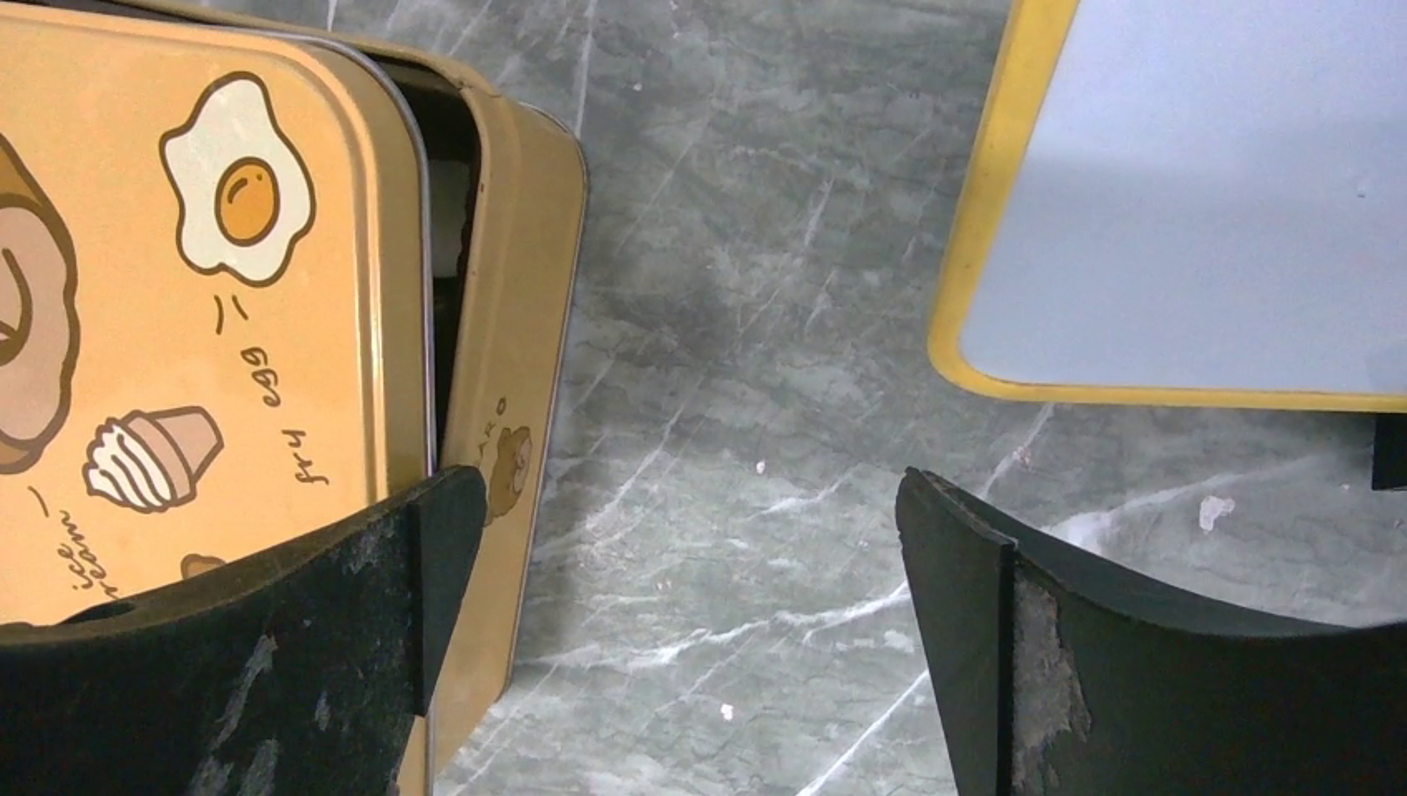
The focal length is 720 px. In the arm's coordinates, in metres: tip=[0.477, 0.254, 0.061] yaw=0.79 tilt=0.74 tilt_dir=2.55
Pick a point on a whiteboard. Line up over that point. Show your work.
Whiteboard: pixel (1193, 269)
Where the gripper would land: (724, 438)
Offset right in the picture: about 0.086 m
Offset up in the picture: about 0.043 m
Picture right, in the arm's axes = (cos(yaw), sin(yaw)) = (cos(0.79), sin(0.79)) = (0.704, 0.710)
Picture up, in the arm's axes = (-sin(yaw), cos(yaw)) = (-0.710, 0.704)
Move = offset right * picture right + offset up * picture up = 0.086 * (0.704, 0.710) + 0.043 * (-0.710, 0.704) = (0.030, 0.091) m
Goal = tip + move = (0.477, 0.254) + (0.030, 0.091) = (0.507, 0.345) m
Length of the move = sqrt(0.030^2 + 0.091^2) = 0.096 m
Lined up already (within 0.02 m)? 0.096 >= 0.02, so no
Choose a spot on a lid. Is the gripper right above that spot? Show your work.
Lid: pixel (213, 274)
Where the gripper would land: (724, 438)
Offset right in the picture: about -0.079 m
Offset up in the picture: about 0.043 m
Picture right, in the arm's axes = (cos(yaw), sin(yaw)) = (cos(0.79), sin(0.79)) = (0.704, 0.710)
Picture up, in the arm's axes = (-sin(yaw), cos(yaw)) = (-0.710, 0.704)
Move = offset right * picture right + offset up * picture up = -0.079 * (0.704, 0.710) + 0.043 * (-0.710, 0.704) = (-0.086, -0.026) m
Goal = tip + move = (0.477, 0.254) + (-0.086, -0.026) = (0.391, 0.228) m
Length of the move = sqrt((-0.086)^2 + (-0.026)^2) = 0.090 m
Lined up (within 0.02 m)? 0.090 >= 0.02, so no
